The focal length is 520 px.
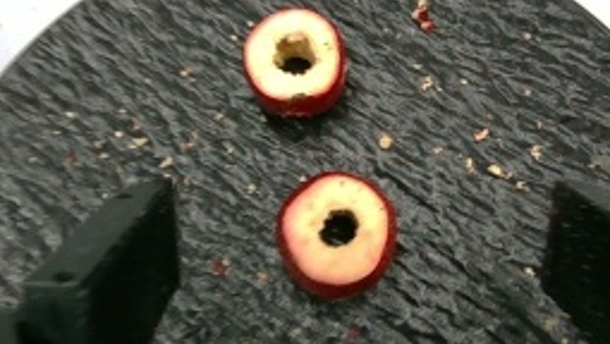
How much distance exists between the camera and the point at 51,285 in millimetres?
63

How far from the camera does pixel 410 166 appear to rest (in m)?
0.147

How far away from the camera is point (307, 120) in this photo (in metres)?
0.155

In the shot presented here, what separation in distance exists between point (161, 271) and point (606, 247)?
0.232ft

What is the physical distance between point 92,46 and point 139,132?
0.101ft

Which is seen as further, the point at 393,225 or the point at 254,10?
the point at 254,10

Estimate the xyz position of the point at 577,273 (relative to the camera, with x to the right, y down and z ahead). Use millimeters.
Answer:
(45, 17, 85)

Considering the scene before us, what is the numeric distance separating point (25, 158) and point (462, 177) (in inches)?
4.98

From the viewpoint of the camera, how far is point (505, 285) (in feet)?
0.440

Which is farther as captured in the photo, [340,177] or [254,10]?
[254,10]

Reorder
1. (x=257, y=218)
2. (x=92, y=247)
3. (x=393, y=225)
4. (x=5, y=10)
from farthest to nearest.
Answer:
(x=5, y=10) → (x=257, y=218) → (x=393, y=225) → (x=92, y=247)

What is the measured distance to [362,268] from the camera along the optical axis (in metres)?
0.123

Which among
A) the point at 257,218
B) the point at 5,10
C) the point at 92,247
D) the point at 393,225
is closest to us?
the point at 92,247

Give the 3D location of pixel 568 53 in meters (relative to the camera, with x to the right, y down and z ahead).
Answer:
(0.073, -0.033, 0.141)

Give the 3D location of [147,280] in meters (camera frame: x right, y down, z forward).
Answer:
(-0.025, 0.017, 0.082)

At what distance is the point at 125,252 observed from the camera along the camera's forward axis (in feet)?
0.244

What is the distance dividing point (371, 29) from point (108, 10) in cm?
8.1

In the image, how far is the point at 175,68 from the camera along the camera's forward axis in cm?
16.1

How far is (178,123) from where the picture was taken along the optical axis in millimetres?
158

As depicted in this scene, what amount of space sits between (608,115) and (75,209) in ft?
0.495

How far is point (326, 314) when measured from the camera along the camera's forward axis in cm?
14.0

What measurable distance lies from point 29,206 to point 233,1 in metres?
0.086

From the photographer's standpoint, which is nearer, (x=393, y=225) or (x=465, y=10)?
(x=393, y=225)
